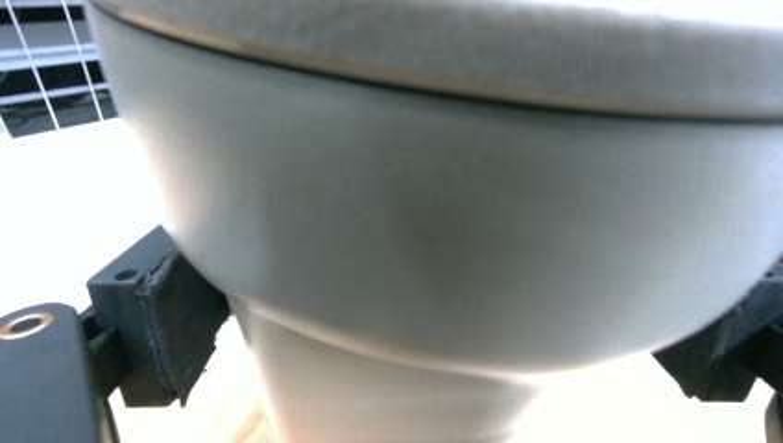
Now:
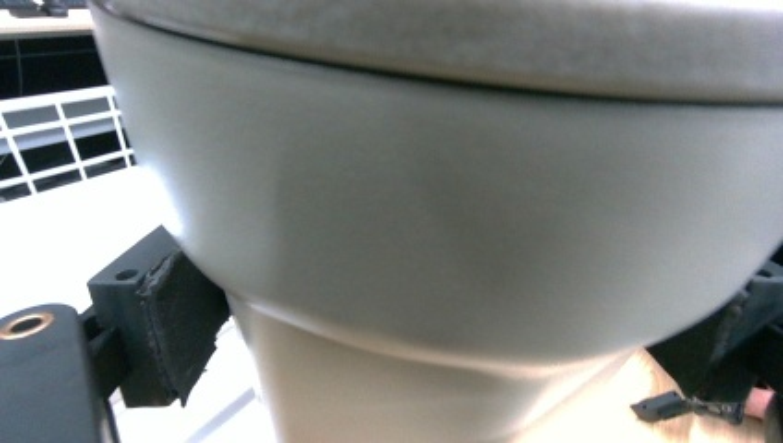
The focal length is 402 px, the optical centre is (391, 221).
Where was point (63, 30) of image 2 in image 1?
out of view
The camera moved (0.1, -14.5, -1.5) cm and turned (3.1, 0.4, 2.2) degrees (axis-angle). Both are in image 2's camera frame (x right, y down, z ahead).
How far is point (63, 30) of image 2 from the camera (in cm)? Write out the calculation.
Match in image 1: out of view, so can't triangulate
Estimated depth ≈ 121.2 cm
